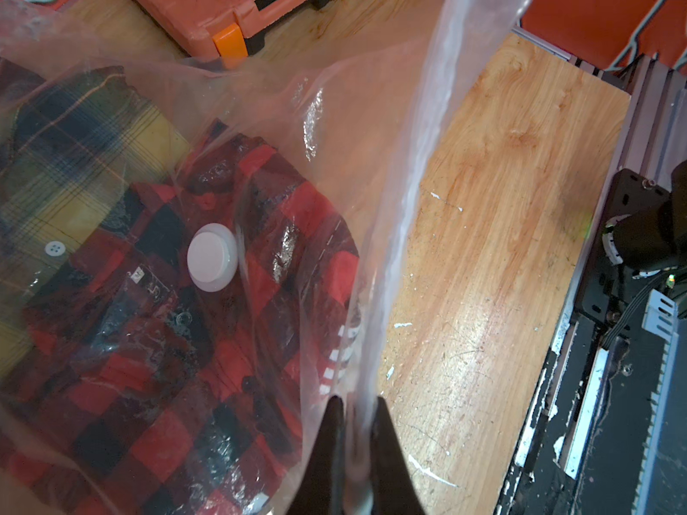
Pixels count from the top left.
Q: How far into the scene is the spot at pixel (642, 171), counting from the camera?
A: The distance between the lens and the spot at pixel (642, 171) is 14 inches.
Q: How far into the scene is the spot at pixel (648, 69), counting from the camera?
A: The distance between the lens and the spot at pixel (648, 69) is 16 inches.
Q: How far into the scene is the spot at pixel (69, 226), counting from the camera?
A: The distance between the lens and the spot at pixel (69, 226) is 10 inches.
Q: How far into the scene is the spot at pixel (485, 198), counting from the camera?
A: The distance between the lens and the spot at pixel (485, 198) is 13 inches.
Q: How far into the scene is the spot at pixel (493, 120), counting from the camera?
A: The distance between the lens and the spot at pixel (493, 120) is 15 inches.
